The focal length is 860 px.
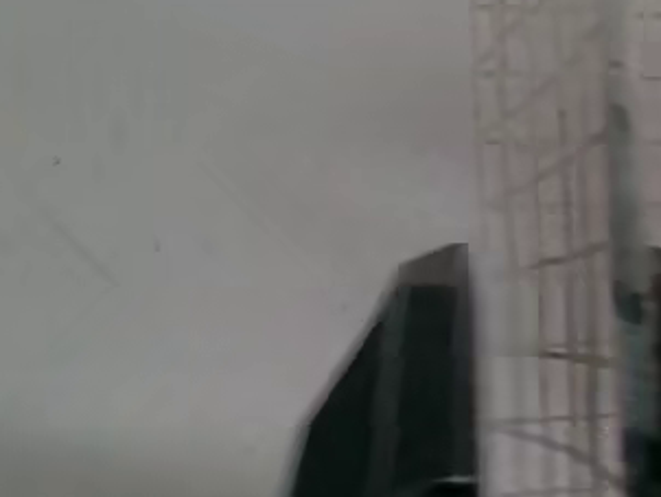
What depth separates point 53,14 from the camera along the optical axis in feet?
0.582

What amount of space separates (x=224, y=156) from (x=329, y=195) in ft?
0.072

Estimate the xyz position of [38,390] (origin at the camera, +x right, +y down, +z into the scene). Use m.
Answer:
(-0.054, 0.026, 0.168)

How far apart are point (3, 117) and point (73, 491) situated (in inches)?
2.85

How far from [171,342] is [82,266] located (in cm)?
2.2

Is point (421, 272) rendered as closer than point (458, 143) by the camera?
Yes

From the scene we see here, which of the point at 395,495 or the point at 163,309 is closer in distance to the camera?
the point at 395,495

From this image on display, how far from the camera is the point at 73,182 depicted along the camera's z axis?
0.174 meters

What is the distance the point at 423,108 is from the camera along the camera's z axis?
177 mm

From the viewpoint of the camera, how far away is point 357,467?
0.068 meters

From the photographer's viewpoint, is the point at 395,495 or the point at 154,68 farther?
the point at 154,68

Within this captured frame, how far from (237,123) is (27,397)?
0.214ft

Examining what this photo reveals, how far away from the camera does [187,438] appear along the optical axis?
0.168m

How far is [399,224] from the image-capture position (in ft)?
0.570

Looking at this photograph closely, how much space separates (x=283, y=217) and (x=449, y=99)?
42mm

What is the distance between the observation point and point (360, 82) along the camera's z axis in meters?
0.177

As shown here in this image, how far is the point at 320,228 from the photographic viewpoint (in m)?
0.174

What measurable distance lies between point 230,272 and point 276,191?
18 millimetres

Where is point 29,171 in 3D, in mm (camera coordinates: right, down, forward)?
(-57, -15, 174)

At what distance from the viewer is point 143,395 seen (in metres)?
0.169

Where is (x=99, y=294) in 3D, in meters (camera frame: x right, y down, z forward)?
(-0.043, 0.009, 0.171)
